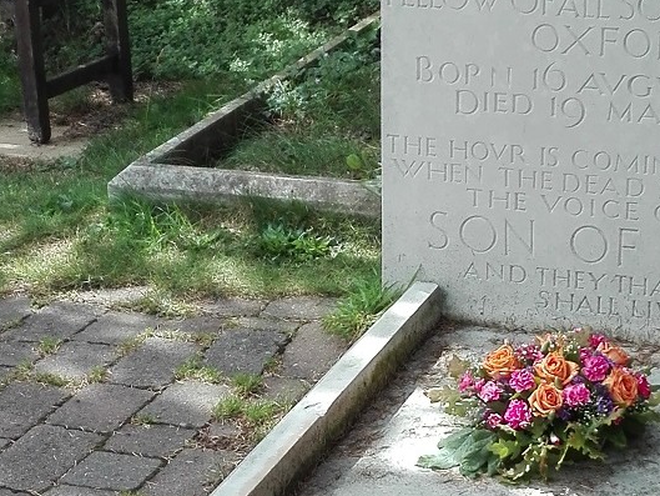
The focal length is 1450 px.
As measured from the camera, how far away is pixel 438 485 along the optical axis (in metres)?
3.60

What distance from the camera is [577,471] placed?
11.9 ft

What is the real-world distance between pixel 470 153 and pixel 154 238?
4.49 ft

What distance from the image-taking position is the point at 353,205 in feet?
17.1

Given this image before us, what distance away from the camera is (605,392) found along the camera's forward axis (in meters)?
3.63

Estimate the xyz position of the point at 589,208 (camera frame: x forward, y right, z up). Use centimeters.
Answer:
(433, 78, 12)

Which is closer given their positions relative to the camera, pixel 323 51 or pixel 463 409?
pixel 463 409

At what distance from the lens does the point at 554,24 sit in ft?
13.8

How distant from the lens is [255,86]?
6607 millimetres

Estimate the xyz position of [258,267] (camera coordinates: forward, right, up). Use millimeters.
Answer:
(5015, -242, -68)

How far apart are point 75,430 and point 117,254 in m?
1.23

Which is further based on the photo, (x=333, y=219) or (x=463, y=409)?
(x=333, y=219)

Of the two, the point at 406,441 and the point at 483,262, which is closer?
the point at 406,441

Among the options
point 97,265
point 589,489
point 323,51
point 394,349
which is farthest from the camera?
point 323,51

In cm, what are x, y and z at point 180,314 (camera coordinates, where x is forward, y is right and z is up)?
(475, -48, -21)

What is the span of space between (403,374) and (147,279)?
1173 millimetres

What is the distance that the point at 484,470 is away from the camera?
3.64 m

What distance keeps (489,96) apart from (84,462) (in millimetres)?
1585

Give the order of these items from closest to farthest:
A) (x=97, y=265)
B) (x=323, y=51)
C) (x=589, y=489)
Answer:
(x=589, y=489)
(x=97, y=265)
(x=323, y=51)

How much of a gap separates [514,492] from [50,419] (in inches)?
52.4

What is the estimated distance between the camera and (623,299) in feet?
14.4

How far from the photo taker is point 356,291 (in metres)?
4.78

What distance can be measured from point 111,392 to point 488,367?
45.5 inches
